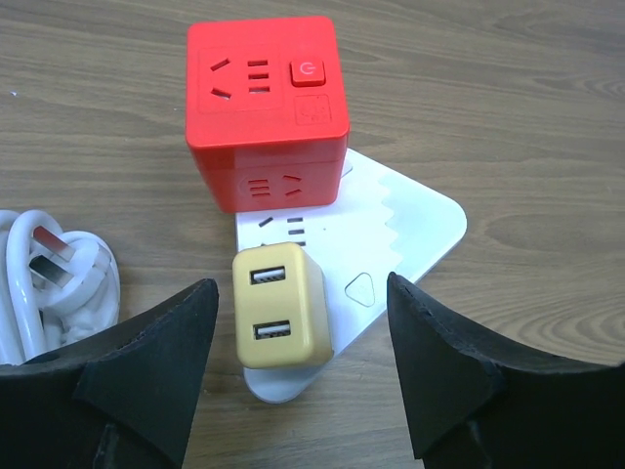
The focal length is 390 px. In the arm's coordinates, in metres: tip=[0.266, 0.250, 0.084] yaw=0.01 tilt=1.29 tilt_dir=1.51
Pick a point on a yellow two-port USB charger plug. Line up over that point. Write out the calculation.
Yellow two-port USB charger plug: at (283, 308)
Where the gripper would land: (301, 286)
Gap right in the picture ≈ -0.007 m
Gap up in the picture ≈ -0.010 m
Picture right, in the arm's axes = (cos(yaw), sin(yaw)) = (cos(0.01), sin(0.01)) = (1.000, 0.010)
Picture up, in the arm's axes = (-sin(yaw), cos(yaw)) = (-0.010, 1.000)
Move = gap right × picture right + gap up × picture up = -0.007 × (1.000, 0.010) + (-0.010) × (-0.010, 1.000) = (-0.007, -0.010) m
New position = tip + move = (0.266, 0.250) + (-0.007, -0.010) = (0.259, 0.240) m
Distance to move = √((-0.007)² + (-0.010)²) = 0.012 m
Lined up before moving (within 0.02 m)? 0.012 < 0.02, so yes
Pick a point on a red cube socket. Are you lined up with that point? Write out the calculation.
Red cube socket: at (266, 107)
Where the gripper would land: (301, 286)
Gap right in the picture ≈ -0.018 m
Gap up in the picture ≈ 0.057 m
Picture right, in the arm's axes = (cos(yaw), sin(yaw)) = (cos(0.01), sin(0.01)) = (1.000, 0.010)
Picture up, in the arm's axes = (-sin(yaw), cos(yaw)) = (-0.010, 1.000)
Move = gap right × picture right + gap up × picture up = -0.018 × (1.000, 0.010) + 0.057 × (-0.010, 1.000) = (-0.019, 0.057) m
New position = tip + move = (0.266, 0.250) + (-0.019, 0.057) = (0.247, 0.307) m
Distance to move = √((-0.019)² + 0.057²) = 0.060 m
Lined up (within 0.02 m)? 0.060 ≥ 0.02, so no
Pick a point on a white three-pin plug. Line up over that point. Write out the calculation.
White three-pin plug: at (54, 264)
Where the gripper would land: (301, 286)
Gap right in the picture ≈ -0.096 m
Gap up in the picture ≈ 0.010 m
Picture right, in the arm's axes = (cos(yaw), sin(yaw)) = (cos(0.01), sin(0.01)) = (1.000, 0.010)
Picture up, in the arm's axes = (-sin(yaw), cos(yaw)) = (-0.010, 1.000)
Move = gap right × picture right + gap up × picture up = -0.096 × (1.000, 0.010) + 0.010 × (-0.010, 1.000) = (-0.096, 0.009) m
New position = tip + move = (0.266, 0.250) + (-0.096, 0.009) = (0.170, 0.259) m
Distance to move = √((-0.096)² + 0.009²) = 0.096 m
Lined up before moving (within 0.02 m)? 0.096 ≥ 0.02, so no
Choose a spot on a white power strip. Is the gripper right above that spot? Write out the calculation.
White power strip: at (400, 220)
Where the gripper would land: (301, 286)
Gap right in the picture ≈ 0.056 m
Gap up in the picture ≈ 0.044 m
Picture right, in the arm's axes = (cos(yaw), sin(yaw)) = (cos(0.01), sin(0.01)) = (1.000, 0.010)
Picture up, in the arm's axes = (-sin(yaw), cos(yaw)) = (-0.010, 1.000)
Move = gap right × picture right + gap up × picture up = 0.056 × (1.000, 0.010) + 0.044 × (-0.010, 1.000) = (0.056, 0.045) m
New position = tip + move = (0.266, 0.250) + (0.056, 0.045) = (0.322, 0.295) m
Distance to move = √(0.056² + 0.045²) = 0.072 m
Lined up (within 0.02 m)? 0.072 ≥ 0.02, so no
